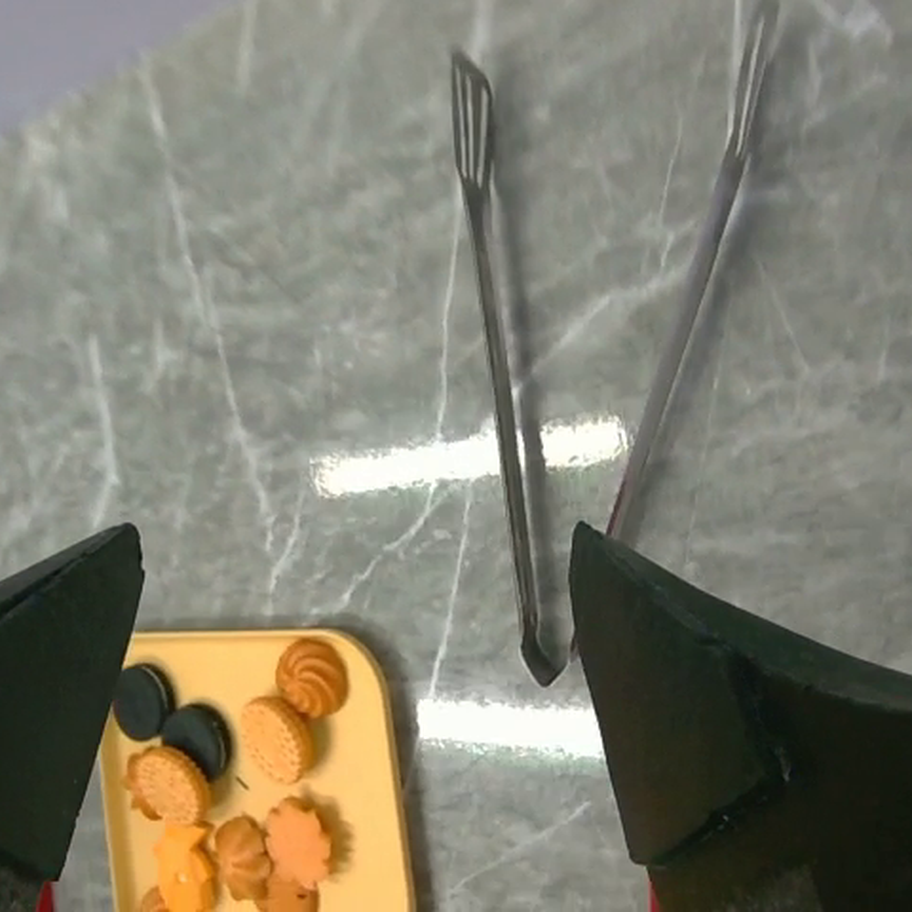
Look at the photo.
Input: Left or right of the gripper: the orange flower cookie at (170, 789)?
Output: left
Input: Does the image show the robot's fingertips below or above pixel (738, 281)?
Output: below
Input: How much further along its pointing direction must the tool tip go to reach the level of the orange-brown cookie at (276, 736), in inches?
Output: 2.1 in
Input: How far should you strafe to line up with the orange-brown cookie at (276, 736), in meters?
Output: 0.048 m to the left
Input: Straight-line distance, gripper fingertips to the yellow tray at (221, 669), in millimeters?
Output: 313 mm
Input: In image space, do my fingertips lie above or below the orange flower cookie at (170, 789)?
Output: above
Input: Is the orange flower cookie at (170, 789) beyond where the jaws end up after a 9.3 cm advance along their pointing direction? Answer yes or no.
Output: no
